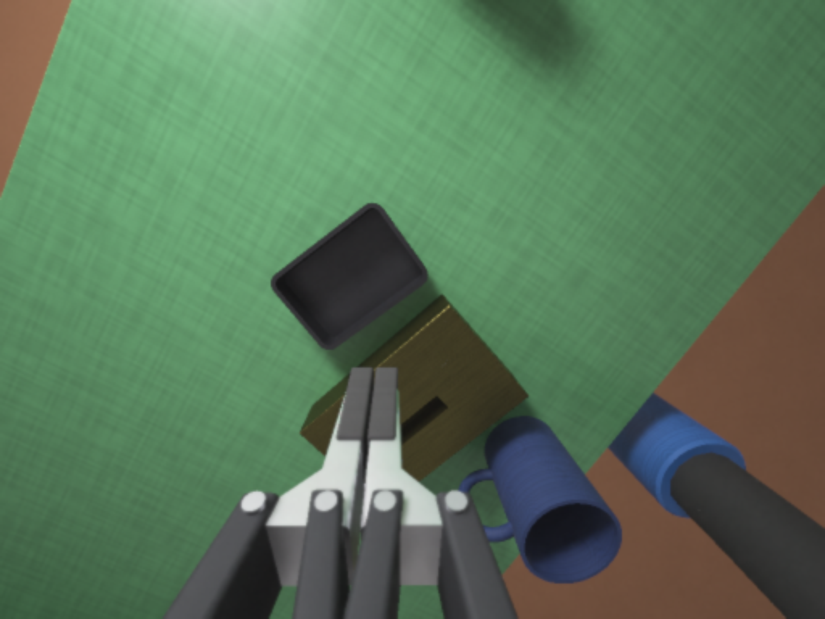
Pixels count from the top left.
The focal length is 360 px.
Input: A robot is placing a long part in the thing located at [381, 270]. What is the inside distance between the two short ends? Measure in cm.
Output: 9.9
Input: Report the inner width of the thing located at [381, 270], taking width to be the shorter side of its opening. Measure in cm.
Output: 6.7
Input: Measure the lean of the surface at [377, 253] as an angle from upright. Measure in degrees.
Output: 90
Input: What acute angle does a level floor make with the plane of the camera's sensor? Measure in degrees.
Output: 14
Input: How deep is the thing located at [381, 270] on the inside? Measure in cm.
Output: 2.3
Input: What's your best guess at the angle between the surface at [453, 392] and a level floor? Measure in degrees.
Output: 0
